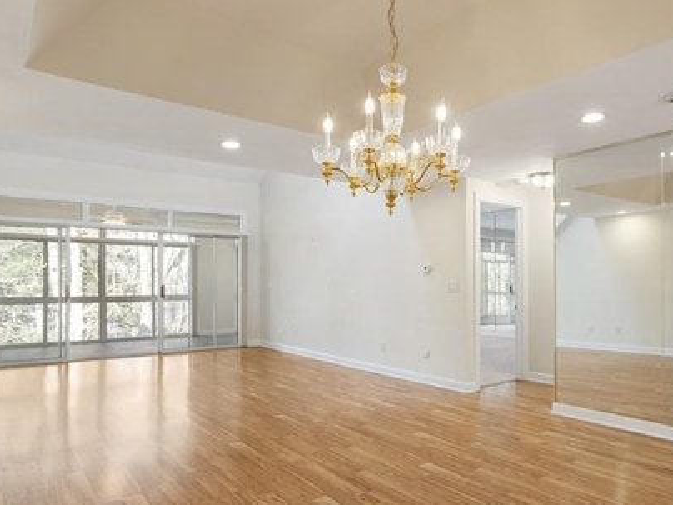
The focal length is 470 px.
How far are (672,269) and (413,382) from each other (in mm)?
3267

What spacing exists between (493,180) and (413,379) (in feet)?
9.03

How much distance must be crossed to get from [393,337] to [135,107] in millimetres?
4175

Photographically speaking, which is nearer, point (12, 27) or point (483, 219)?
point (12, 27)

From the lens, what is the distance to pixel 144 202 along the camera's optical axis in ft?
30.7

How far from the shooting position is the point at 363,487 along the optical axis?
293cm

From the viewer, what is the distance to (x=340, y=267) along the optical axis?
7.70 metres

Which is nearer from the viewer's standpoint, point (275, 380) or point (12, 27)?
point (12, 27)

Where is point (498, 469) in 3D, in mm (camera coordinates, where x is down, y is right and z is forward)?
(1533, 1153, 3114)

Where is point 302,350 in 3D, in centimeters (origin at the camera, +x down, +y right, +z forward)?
(182, -58, 863)

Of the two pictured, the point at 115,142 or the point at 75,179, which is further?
the point at 75,179

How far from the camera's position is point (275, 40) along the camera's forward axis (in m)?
4.09

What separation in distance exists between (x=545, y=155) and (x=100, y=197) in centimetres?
757

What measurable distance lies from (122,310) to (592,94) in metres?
8.71

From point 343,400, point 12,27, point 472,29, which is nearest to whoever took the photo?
point 12,27

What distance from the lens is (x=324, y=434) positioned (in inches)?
160

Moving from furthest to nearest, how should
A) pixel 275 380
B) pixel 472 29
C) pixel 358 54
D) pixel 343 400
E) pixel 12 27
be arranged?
pixel 275 380 → pixel 343 400 → pixel 358 54 → pixel 472 29 → pixel 12 27

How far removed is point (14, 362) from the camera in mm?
8080

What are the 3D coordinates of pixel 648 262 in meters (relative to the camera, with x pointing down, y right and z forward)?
(0.10, 3.04, 4.24)

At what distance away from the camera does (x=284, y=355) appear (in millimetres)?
8660

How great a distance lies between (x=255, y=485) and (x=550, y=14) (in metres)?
3.59

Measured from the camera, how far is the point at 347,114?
4440mm

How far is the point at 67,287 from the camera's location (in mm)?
8668
